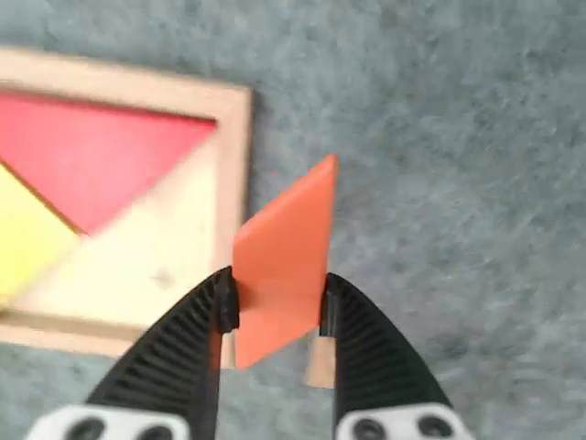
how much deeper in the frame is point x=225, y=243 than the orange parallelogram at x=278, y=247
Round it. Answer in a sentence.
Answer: Depth-wise, point x=225, y=243 exceeds the orange parallelogram at x=278, y=247 by 0.06 metres.
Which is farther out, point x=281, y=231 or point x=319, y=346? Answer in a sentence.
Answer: Checking point x=281, y=231 against point x=319, y=346, the farther from the camera turns out to be point x=319, y=346.
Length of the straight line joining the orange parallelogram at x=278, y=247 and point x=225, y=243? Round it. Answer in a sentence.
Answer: The actual distance between the orange parallelogram at x=278, y=247 and point x=225, y=243 is close to 0.06 metres.
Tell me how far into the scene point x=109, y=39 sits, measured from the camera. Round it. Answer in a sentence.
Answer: The distance from the camera to point x=109, y=39 is 0.15 metres.
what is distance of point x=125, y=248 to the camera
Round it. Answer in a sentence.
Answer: From where the picture was taken, point x=125, y=248 is about 0.18 metres away.
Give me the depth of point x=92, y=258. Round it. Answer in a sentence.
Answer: In camera coordinates, point x=92, y=258 has a depth of 0.18 metres.
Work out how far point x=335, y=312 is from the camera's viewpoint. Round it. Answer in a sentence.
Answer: Point x=335, y=312 is at a depth of 0.11 metres.
